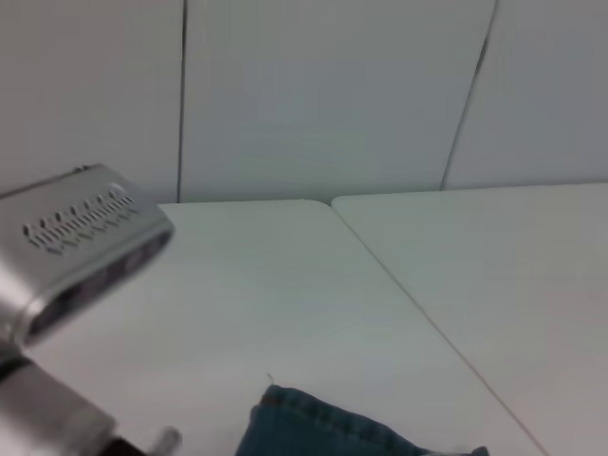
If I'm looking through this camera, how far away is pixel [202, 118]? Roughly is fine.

around 68cm

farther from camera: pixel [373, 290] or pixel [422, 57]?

pixel [422, 57]

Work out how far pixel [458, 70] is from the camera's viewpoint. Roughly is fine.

around 76cm

